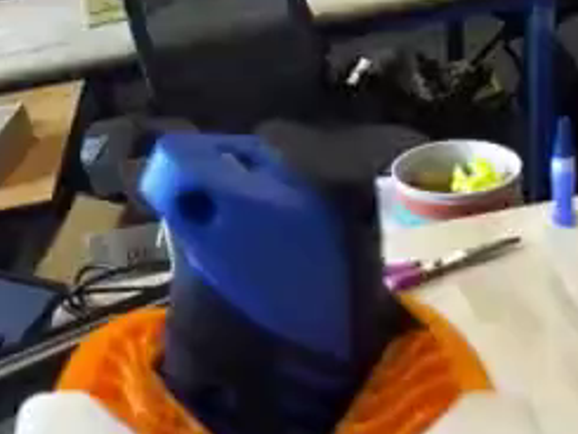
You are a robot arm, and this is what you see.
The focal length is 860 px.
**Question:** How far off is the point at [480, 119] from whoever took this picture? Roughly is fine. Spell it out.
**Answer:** two hundred ninety-three centimetres

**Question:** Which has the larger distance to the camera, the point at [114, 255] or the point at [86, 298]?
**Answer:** the point at [114, 255]

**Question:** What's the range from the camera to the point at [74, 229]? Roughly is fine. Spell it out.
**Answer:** one hundred thirty centimetres

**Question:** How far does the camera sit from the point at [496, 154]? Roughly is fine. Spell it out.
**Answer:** one hundred eleven centimetres

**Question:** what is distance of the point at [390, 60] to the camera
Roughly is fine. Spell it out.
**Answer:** three hundred twelve centimetres

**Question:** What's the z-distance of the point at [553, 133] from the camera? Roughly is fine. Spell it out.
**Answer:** two hundred fifty-seven centimetres

